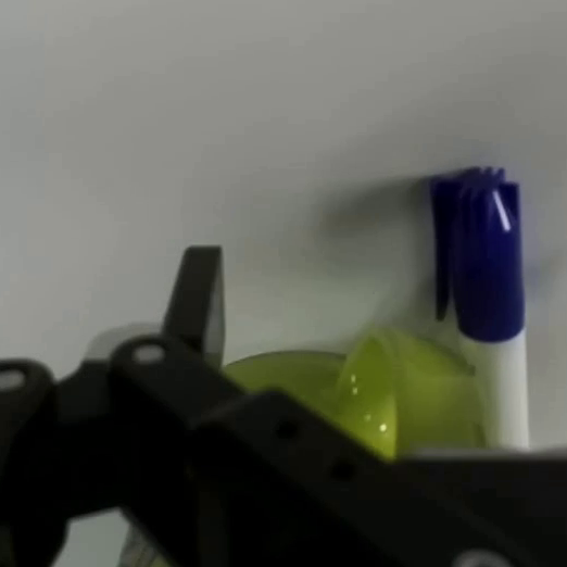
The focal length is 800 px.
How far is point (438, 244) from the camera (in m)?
0.19
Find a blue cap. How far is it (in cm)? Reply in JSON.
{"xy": [478, 250], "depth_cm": 17.8}
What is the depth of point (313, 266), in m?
0.20
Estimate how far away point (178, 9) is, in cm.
17.0
